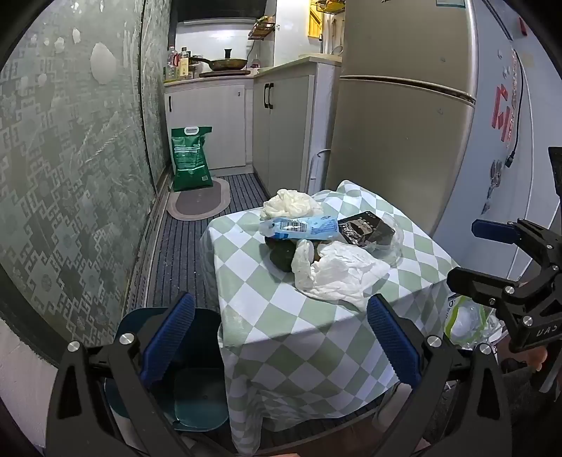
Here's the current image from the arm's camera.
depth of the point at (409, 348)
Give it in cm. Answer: Close to 6 cm.
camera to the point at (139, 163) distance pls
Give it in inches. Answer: 29 in from the camera.
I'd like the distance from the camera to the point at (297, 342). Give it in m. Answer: It's about 0.16 m away.
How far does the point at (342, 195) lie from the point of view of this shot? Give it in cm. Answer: I'd say 34 cm.
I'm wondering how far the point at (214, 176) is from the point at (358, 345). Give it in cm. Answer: Roughly 152 cm in a straight line.
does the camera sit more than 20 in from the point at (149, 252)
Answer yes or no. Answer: Yes.
